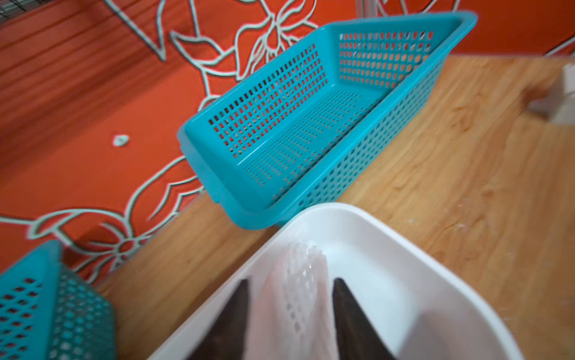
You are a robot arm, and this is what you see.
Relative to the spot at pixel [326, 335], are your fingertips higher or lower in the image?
Higher
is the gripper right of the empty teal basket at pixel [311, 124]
Nope
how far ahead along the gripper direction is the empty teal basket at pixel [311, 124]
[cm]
About 31.5 cm
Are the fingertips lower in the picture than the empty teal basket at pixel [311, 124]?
Yep
